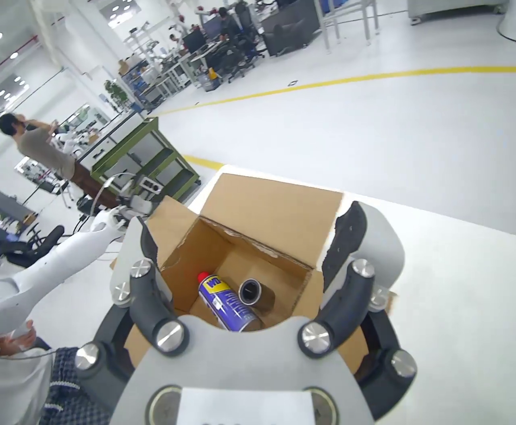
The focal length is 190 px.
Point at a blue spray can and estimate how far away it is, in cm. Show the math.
Pixel: (225, 300)
Endpoints: (215, 315), (236, 294)
Size in the image = sqrt((236 - 215)**2 + (315 - 294)**2) = 30 px
True size ~ 5.9 cm
Distance = focal length * true size / size in the image = 190 * 5.9 / 30 = 37.4 cm
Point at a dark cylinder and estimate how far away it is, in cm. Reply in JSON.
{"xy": [256, 296], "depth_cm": 36.6}
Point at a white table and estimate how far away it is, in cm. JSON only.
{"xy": [444, 261], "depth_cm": 30.9}
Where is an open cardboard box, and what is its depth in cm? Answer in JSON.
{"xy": [275, 209], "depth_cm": 34.5}
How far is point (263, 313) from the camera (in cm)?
41.5
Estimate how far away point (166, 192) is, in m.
1.94
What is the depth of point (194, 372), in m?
0.05
